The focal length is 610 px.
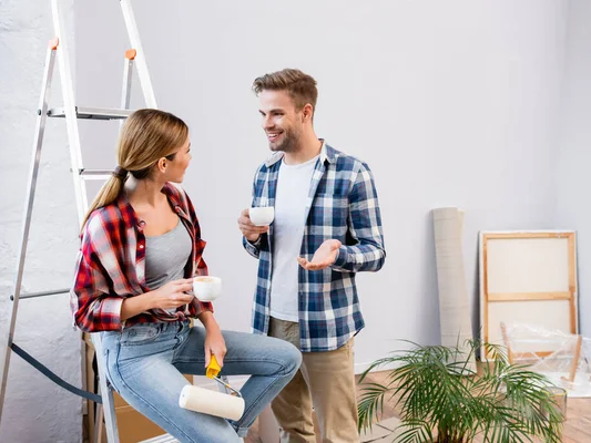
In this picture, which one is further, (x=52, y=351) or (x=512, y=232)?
(x=512, y=232)

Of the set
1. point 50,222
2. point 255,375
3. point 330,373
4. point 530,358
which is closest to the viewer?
point 255,375

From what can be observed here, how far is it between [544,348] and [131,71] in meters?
3.15

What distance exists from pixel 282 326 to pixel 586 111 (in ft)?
10.6

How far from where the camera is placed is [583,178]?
14.1 ft

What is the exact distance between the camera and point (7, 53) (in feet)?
8.70

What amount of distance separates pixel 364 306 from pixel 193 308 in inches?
91.1

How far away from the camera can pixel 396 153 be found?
13.0 feet

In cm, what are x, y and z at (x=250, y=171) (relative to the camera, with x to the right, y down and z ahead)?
(-26, -29, 352)

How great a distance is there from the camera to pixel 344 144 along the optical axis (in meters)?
3.79

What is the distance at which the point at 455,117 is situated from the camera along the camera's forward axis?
4144 millimetres

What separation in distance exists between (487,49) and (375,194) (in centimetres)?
258

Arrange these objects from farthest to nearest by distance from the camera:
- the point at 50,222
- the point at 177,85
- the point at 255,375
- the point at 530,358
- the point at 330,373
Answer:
the point at 530,358 > the point at 177,85 > the point at 50,222 > the point at 330,373 > the point at 255,375

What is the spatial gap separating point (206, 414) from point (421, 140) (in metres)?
2.96

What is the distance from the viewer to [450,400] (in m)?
2.10

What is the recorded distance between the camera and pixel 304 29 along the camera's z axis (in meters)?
3.61

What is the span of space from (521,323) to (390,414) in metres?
1.36

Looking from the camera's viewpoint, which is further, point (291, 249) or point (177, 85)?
point (177, 85)

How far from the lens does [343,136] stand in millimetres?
3793

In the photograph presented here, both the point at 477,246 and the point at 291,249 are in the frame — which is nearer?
the point at 291,249

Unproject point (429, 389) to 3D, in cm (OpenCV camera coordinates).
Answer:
(51, 64, 231)

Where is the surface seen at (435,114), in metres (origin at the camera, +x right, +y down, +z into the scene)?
(0.94, -0.72, 4.08)

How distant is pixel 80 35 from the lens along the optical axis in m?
2.96
